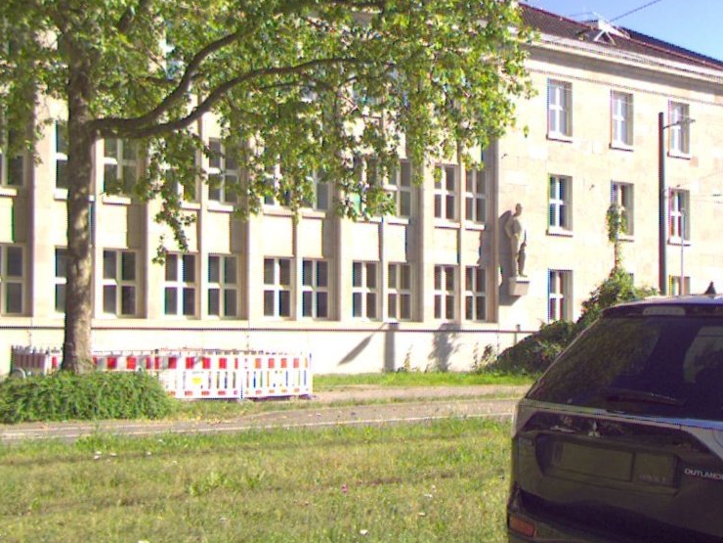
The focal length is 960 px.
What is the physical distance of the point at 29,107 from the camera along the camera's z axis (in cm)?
2534

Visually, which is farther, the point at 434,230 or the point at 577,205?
the point at 577,205

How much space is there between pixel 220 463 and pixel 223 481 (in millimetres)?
405

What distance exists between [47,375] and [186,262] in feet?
59.2

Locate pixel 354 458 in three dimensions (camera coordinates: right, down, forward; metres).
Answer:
(-0.07, 1.77, 9.37)

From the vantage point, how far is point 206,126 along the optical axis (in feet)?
100

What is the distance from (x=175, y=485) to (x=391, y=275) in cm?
2619

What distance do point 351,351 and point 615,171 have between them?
1392 cm

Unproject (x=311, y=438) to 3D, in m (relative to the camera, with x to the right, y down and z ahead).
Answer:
(-0.58, 1.89, 11.22)

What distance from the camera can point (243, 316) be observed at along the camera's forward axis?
30.4 m

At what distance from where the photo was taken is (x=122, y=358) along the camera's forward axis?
2021 cm

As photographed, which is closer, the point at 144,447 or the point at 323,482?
the point at 323,482

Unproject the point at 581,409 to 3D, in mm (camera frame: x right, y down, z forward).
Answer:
(758, 454, 3271)

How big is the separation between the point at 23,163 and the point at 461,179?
17.3 metres

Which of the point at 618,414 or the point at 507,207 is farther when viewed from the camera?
the point at 507,207

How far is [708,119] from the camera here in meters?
41.8

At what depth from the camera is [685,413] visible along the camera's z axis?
3.10 m

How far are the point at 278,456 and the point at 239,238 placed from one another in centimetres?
2188

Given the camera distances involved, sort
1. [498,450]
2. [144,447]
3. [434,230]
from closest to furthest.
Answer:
1. [498,450]
2. [144,447]
3. [434,230]

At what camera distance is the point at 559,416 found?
333cm

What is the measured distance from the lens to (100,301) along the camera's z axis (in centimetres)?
2878

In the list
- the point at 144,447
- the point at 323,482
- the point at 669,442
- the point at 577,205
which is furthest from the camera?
the point at 577,205

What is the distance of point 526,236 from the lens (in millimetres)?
36374
